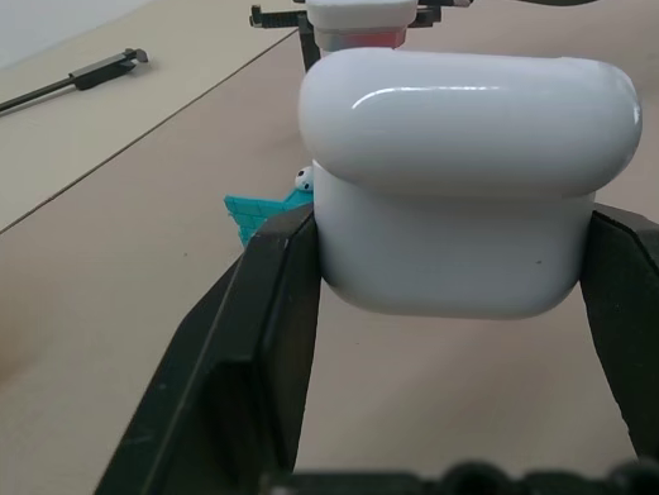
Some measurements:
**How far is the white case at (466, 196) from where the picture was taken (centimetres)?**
7.6 centimetres

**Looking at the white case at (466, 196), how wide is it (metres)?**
0.046 metres

